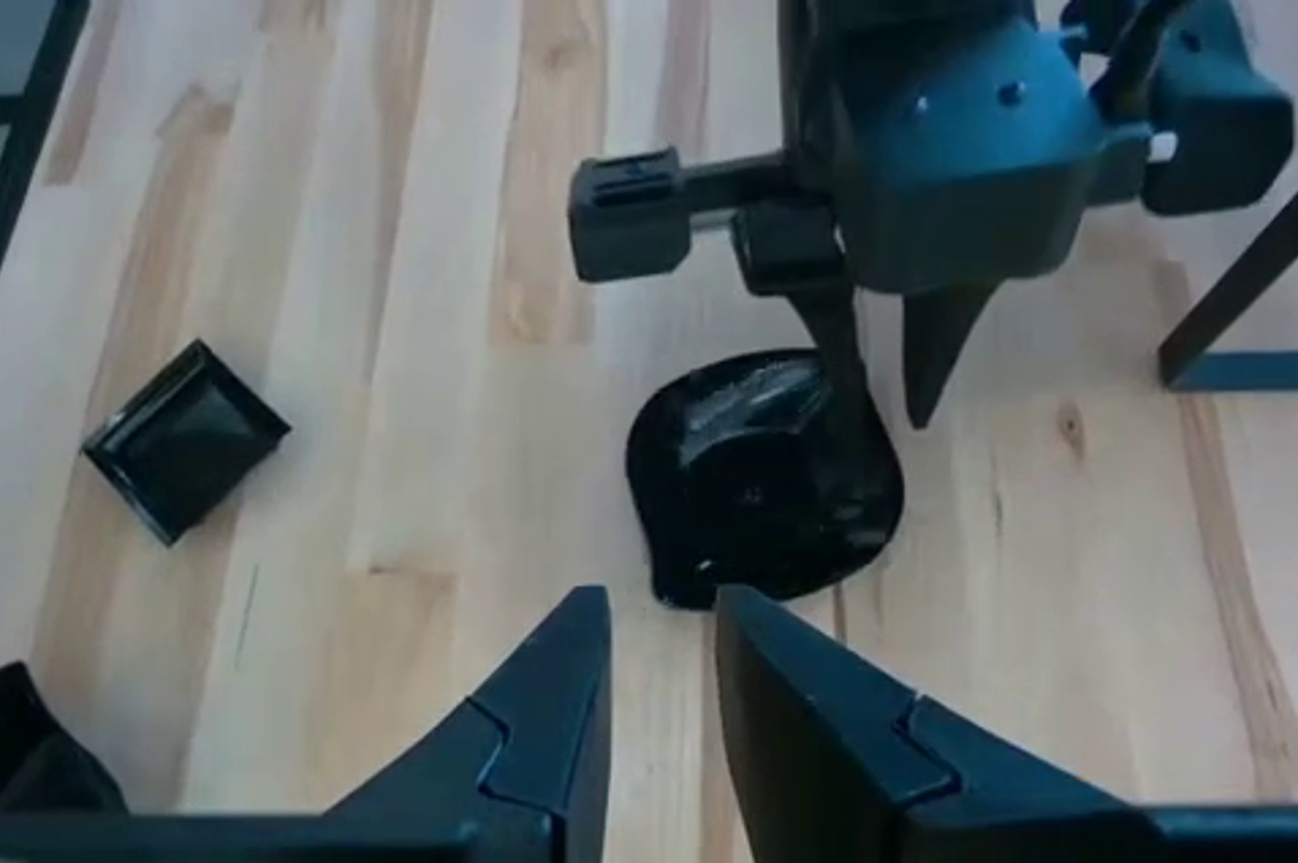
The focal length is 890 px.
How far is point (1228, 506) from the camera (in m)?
0.289
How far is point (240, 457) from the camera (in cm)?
33.5
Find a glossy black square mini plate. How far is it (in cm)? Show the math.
Pixel: (188, 435)
Edge pixels: (126, 498), (241, 383)
Size in pixels = √((241 − 126)² + (498 − 383)²) = 163 px
True size ≈ 6.0 cm
Depth = focal length × true size / size in pixels = 890 × 6.0 / 163 = 32.8 cm
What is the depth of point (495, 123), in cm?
38.9
